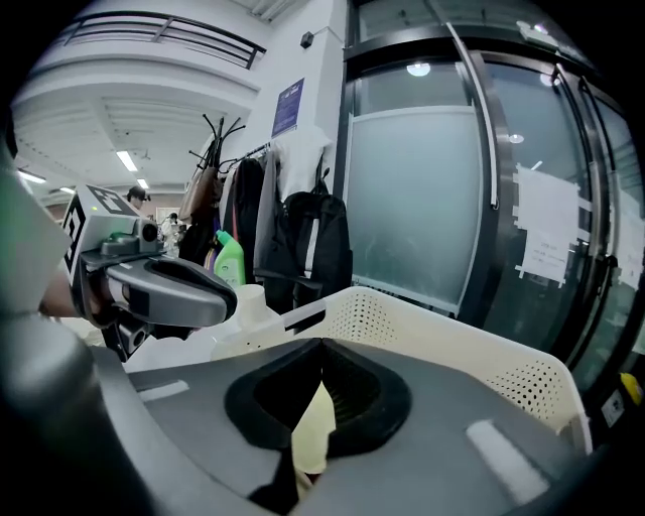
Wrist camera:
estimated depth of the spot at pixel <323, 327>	9 inches.
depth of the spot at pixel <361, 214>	41 inches.
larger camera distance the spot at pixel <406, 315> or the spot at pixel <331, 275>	The spot at pixel <331, 275>.
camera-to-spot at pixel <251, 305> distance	13 inches.
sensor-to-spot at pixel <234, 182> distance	27 inches.
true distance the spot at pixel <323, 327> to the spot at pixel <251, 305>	8 inches.
